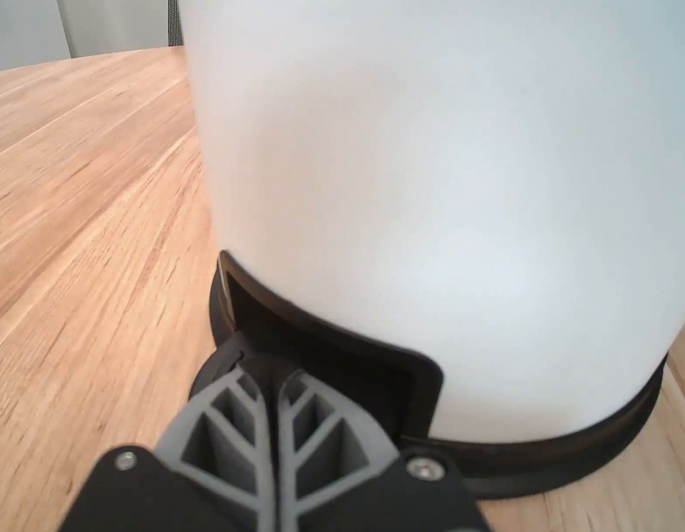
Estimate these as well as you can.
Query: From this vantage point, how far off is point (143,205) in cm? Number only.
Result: 24.1
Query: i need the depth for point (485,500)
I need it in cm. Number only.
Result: 11.6
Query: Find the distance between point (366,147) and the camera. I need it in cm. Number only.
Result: 7.1
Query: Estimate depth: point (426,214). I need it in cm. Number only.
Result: 7.4
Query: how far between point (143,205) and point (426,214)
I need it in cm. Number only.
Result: 21.5
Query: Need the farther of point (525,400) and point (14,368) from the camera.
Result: point (14,368)
